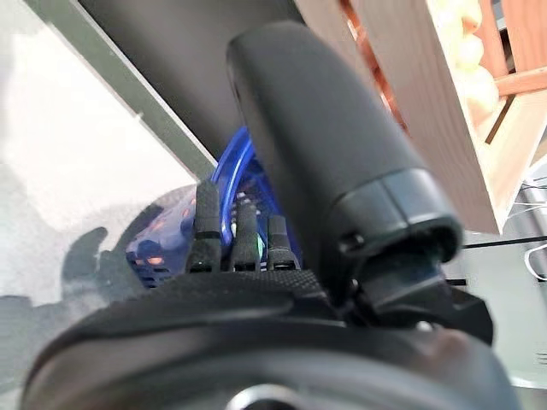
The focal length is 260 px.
How far does the spot at (x=41, y=163) lie from the point of view of this shot in centimetres? Answer in JSON.
=> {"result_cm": 39.0}
distance the spot at (x=101, y=203) and the spot at (x=473, y=108)
Report lengths in centimetres. Answer in JSON.
=> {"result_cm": 65.9}
By what amount is the spot at (x=473, y=108) deeper than the spot at (x=41, y=241) in centimetres? Answer in JSON.
=> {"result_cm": 8.7}
Which one is deeper in the image, the spot at (x=402, y=220) or the spot at (x=31, y=147)? Answer in JSON.
=> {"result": "spot at (x=31, y=147)"}
i need the depth for the spot at (x=101, y=203)
Report lengths in centimetres. Answer in JSON.
=> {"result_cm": 43.7}
The spot at (x=108, y=207) is how far from the camera in centimetres? Answer in JSON.
=> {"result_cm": 44.5}
Work out how far the spot at (x=41, y=163) is from the spot at (x=41, y=241). Report lengths in centimetres. Answer in JSON.
=> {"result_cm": 11.6}
